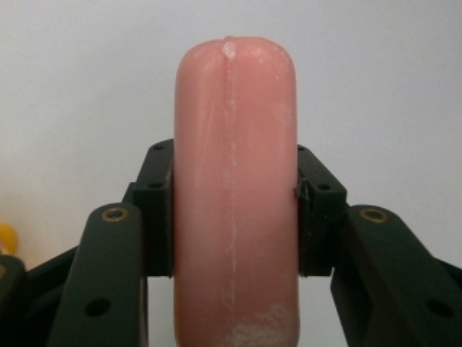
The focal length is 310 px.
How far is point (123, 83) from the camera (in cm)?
24.6
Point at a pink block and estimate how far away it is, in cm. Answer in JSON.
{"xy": [234, 177], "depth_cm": 7.7}
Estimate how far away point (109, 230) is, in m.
0.071
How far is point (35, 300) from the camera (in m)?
0.065
